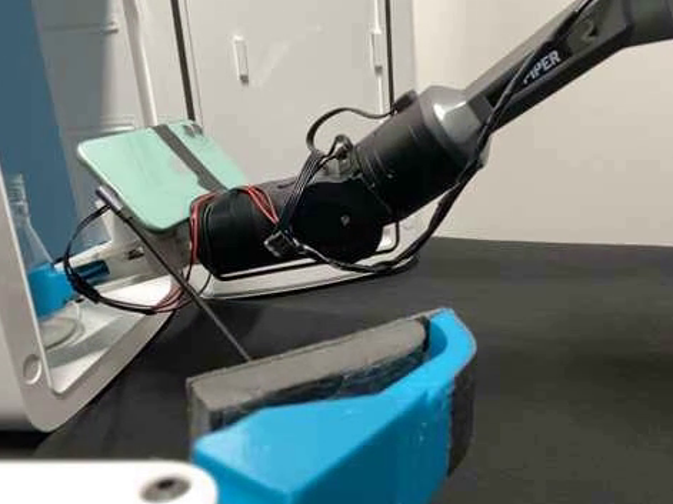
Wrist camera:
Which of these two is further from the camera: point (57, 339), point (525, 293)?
I think point (525, 293).

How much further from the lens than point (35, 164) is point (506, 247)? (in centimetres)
Point (506, 247) is farther by 20.5cm.

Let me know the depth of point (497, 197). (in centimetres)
Looks like 80.9cm.

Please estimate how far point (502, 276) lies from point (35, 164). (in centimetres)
Estimated: 47.3cm.

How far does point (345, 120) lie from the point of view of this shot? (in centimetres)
The depth is 67.8cm.

